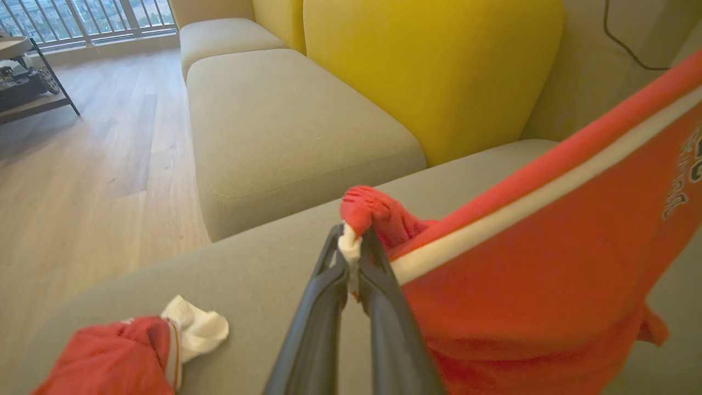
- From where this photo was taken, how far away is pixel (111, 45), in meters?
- Somewhere near 2.331 meters.
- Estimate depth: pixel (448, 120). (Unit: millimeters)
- Its depth is about 649 millimeters.
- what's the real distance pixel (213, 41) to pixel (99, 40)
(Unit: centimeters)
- roughly 187.5 centimeters
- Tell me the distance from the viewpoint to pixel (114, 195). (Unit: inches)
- Estimated at 39.5 inches.
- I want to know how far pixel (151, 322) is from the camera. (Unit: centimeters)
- It's about 24.8 centimeters away.
